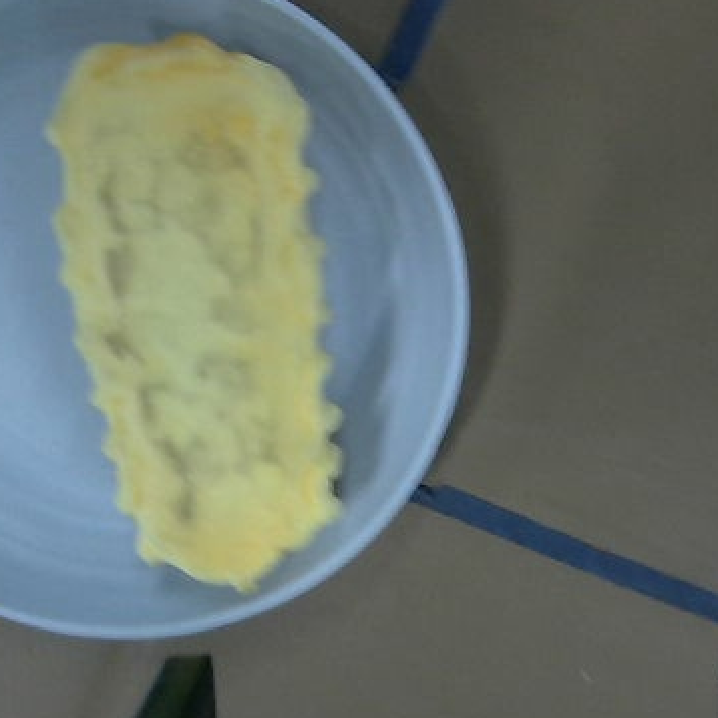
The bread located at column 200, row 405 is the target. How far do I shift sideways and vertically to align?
64mm to the left, then 31mm up.

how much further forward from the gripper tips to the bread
93mm.

